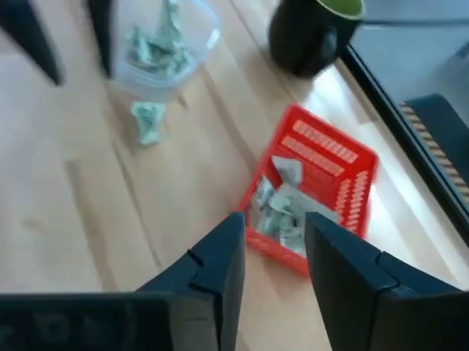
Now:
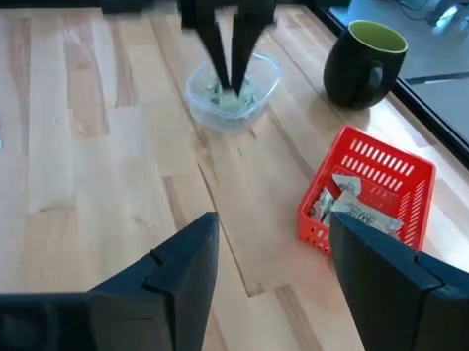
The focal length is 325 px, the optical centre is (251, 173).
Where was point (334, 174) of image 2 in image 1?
[274, 156]
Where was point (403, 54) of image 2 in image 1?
[357, 21]
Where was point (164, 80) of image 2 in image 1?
[64, 16]
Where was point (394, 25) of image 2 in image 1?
out of view
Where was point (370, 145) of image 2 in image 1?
[316, 128]
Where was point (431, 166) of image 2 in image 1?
[375, 157]
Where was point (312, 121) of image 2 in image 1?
[252, 86]
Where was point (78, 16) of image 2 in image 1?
out of view
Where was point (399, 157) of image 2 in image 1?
[344, 144]
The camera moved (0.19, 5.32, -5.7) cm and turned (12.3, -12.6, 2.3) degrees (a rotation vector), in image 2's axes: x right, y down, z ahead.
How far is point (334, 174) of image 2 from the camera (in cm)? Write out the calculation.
Match in image 1: (274, 156)
Lens distortion: small
Without the rotation = (274, 156) rotated by (-12.3, 12.6, -2.3) degrees = (350, 225)
Shift in y = 225 - 174 = 51 px
Pixels from centre = 225 - 173 = 52 px
Depth = (focal length * move down - pixels from centre * move ahead) / shift = (325 * 5.32 - 52 * (-5.7)) / 51 = (1729 - (-296.4)) / 51 = 2025.4 / 51 = 39.7 cm
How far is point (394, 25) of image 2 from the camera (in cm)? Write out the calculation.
Match in image 1: out of view, so can't triangulate
Depth: about 288.4 cm
